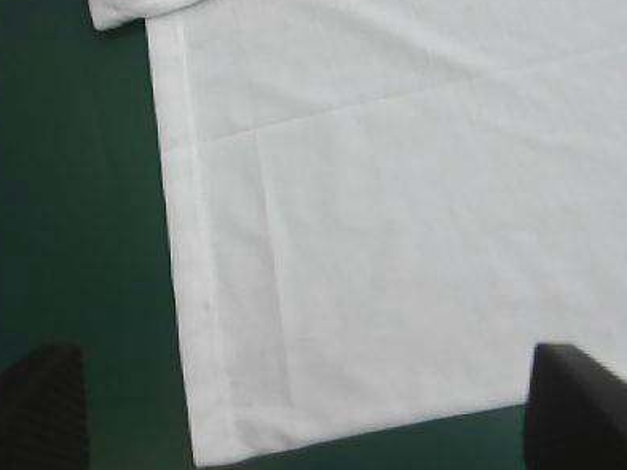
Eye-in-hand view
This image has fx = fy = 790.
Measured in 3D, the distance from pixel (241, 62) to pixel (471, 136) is 13.4 centimetres.
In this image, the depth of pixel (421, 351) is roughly 37.7 centimetres.
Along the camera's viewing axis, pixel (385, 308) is 38.5 centimetres out.
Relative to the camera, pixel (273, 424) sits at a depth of 38.1 centimetres.
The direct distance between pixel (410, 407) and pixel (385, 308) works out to 4.7 centimetres.
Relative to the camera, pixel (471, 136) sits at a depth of 39.9 centimetres.
